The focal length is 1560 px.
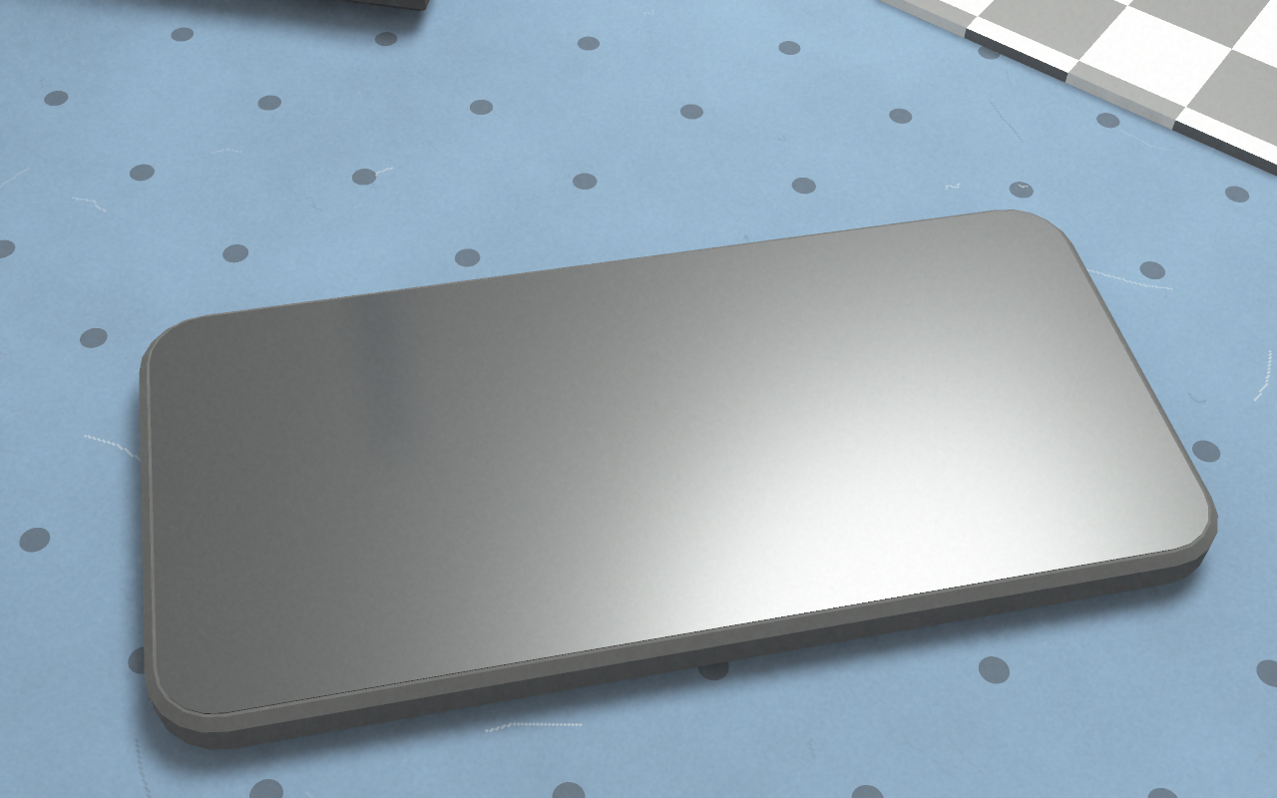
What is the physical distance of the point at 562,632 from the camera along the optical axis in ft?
0.725

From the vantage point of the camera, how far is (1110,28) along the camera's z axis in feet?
1.060

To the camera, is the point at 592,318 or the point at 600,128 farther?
the point at 600,128

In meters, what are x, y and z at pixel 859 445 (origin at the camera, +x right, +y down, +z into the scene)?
(0.035, 0.007, 0.244)

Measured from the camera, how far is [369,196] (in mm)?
288

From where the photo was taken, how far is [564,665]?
21.9 centimetres

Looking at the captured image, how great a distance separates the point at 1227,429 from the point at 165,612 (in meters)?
0.171

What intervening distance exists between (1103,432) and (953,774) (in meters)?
0.063

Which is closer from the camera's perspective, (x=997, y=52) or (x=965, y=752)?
(x=965, y=752)

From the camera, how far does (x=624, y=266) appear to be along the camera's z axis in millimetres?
267

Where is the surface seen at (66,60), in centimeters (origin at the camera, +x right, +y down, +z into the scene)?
(-11.4, -6.8, 31.0)

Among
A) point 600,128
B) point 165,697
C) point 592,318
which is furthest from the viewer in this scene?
point 600,128

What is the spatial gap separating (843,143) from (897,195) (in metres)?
0.017

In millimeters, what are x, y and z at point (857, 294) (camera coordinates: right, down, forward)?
(37, -18, 265)

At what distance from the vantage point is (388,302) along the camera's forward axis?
260mm

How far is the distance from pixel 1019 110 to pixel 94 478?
0.187 metres

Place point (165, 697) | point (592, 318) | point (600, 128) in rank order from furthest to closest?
point (600, 128) → point (592, 318) → point (165, 697)

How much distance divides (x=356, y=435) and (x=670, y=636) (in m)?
0.060

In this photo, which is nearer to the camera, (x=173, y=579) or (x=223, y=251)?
(x=173, y=579)

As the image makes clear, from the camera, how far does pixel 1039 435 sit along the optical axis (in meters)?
0.246

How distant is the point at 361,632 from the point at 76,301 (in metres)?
0.091

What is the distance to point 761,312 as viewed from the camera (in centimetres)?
26.1

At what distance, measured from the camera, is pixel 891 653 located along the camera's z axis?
0.754 ft
